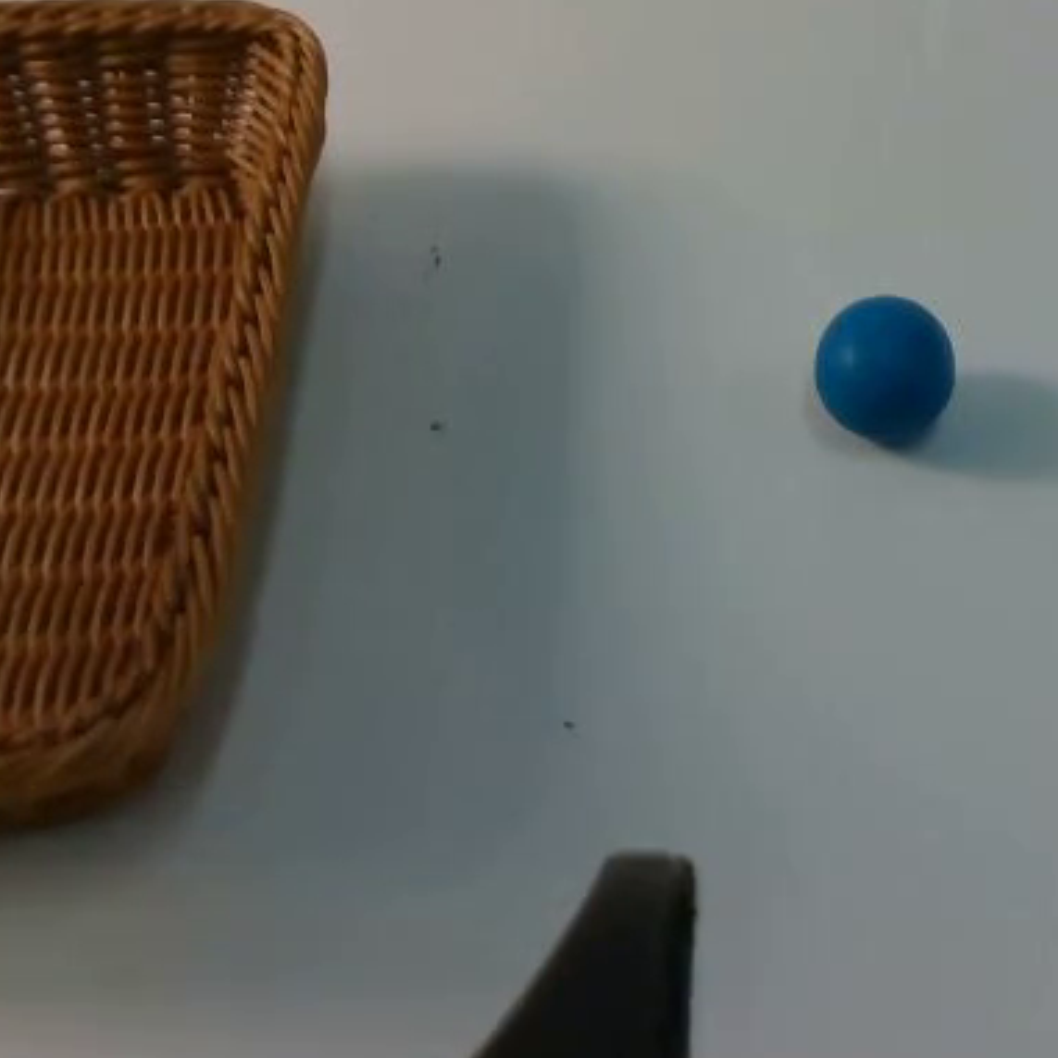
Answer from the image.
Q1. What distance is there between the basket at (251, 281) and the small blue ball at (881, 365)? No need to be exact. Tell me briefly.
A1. The distance from the basket at (251, 281) to the small blue ball at (881, 365) is 18 cm.

